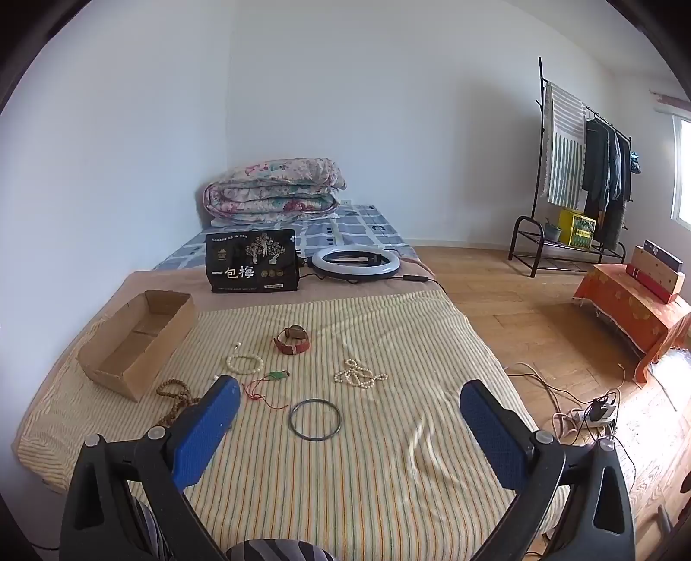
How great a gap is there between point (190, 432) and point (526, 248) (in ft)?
8.108

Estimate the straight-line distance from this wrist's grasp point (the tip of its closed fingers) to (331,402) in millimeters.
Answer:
250

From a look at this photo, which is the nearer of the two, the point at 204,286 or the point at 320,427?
the point at 320,427

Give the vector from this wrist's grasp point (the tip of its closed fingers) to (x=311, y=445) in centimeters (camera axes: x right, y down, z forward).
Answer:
(-4.6, 14.4, 16.3)

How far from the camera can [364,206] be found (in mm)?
1669

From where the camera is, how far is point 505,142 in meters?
1.522

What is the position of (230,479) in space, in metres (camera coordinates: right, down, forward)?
(-0.138, 0.211, 0.238)

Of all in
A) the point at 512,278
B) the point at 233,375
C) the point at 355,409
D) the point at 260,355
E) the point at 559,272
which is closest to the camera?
the point at 355,409

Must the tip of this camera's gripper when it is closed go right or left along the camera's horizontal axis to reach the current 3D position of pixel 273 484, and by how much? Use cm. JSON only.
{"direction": "left", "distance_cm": 8.6}

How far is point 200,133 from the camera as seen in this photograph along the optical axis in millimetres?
1065

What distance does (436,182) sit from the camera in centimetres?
170.4

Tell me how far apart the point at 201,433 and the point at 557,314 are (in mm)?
1593

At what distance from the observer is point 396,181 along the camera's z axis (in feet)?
5.549

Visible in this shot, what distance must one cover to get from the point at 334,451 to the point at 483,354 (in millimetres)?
322

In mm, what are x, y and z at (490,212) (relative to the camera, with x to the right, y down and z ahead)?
(1138, -700, 1824)

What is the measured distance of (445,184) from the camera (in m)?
1.708

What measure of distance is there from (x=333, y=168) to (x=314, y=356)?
1100 mm

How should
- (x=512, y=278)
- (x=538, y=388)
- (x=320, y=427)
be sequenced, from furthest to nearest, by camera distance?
(x=512, y=278) > (x=538, y=388) > (x=320, y=427)

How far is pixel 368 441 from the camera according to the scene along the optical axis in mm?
300

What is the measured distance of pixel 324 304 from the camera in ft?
1.896

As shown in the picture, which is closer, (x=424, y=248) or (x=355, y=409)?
(x=355, y=409)

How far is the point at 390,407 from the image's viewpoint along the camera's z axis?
345 mm

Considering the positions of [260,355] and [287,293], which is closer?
[260,355]

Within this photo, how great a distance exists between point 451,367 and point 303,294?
0.368 meters

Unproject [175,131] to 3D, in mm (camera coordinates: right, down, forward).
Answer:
(-780, -763, 828)

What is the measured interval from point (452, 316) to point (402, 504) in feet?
1.314

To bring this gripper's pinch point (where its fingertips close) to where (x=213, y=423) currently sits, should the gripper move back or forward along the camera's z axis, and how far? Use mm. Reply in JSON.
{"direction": "back", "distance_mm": 51}
